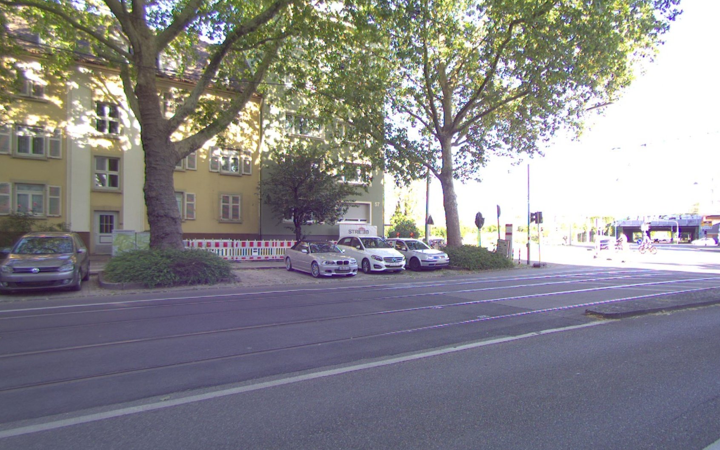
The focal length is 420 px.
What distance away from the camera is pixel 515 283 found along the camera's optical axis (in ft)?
40.4

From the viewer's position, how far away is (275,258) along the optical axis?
22.0m

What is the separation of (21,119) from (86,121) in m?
2.79

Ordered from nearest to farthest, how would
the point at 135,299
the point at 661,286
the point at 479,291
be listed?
the point at 135,299
the point at 479,291
the point at 661,286

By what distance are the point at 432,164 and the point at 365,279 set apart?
10.7 meters

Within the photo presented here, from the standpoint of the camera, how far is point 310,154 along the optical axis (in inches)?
987

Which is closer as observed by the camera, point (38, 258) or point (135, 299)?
point (135, 299)

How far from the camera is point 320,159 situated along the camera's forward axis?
26328 millimetres

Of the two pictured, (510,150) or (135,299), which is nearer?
(135,299)

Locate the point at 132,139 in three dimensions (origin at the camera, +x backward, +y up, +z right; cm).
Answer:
(-2409, 464, -1294)

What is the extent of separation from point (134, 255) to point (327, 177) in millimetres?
13421

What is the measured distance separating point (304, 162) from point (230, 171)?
5449mm

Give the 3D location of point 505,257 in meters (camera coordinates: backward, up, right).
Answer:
(-21.27, -1.59, 7.44)

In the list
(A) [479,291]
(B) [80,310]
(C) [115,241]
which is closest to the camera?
(B) [80,310]

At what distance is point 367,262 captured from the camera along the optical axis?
17.5m

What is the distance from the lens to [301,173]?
25286 mm

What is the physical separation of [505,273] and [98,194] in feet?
70.3

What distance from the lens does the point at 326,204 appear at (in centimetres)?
2667

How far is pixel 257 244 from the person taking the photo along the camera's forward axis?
849 inches

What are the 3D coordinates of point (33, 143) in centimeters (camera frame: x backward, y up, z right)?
(-2224, 408, -1711)

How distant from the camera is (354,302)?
869 cm

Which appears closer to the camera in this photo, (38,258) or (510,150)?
(38,258)

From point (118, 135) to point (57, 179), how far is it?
3.80 meters
